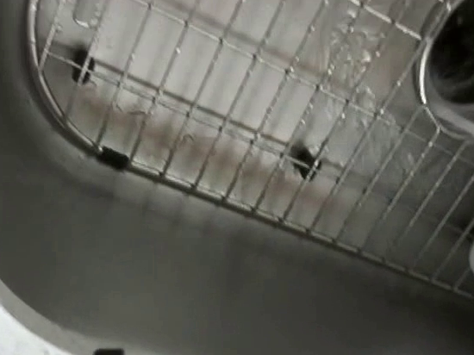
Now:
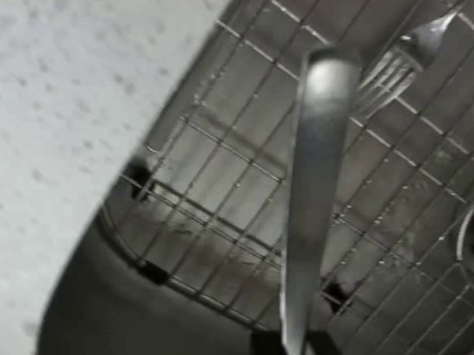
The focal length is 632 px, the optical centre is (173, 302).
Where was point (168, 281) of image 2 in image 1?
[129, 165]
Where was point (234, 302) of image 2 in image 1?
[200, 179]
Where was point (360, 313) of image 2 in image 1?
[331, 174]
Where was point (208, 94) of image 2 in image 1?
out of view
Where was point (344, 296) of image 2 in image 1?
[311, 159]
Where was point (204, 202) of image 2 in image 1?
[147, 75]
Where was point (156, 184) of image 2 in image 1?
[95, 63]
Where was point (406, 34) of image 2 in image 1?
out of view
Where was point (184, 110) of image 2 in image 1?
out of view
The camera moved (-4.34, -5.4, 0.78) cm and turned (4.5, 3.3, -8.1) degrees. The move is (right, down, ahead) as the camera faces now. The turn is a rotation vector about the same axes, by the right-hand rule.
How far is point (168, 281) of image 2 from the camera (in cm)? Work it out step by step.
Same point in image 1: (129, 165)
Lens distortion: small
Without the rotation = (129, 165) rotated by (-4.5, -3.3, 8.1) degrees = (109, 208)
Disparity in y = 208 - 281 = -73 px
Pixels from centre = 208 - 302 = -94 px
Depth = (focal length * move down - pixels from centre * move ahead) / disparity = (632 * (-5.4) - (-94) * 0.78) / (-73) = (-3412.8 - (-73.32)) / (-73) = -3339.48 / (-73) = 45.7 cm
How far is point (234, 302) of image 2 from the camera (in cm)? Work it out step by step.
Same point in image 1: (200, 179)
Lens distortion: small
Without the rotation = (200, 179) rotated by (-4.5, -3.3, 8.1) degrees = (177, 232)
Disparity in y = 232 - 302 = -70 px
Pixels from centre = 232 - 302 = -70 px
Depth = (focal length * move down - pixels from centre * move ahead) / disparity = (632 * (-5.4) - (-70) * 0.78) / (-70) = (-3412.8 - (-54.6)) / (-70) = -3358.2 / (-70) = 48.0 cm
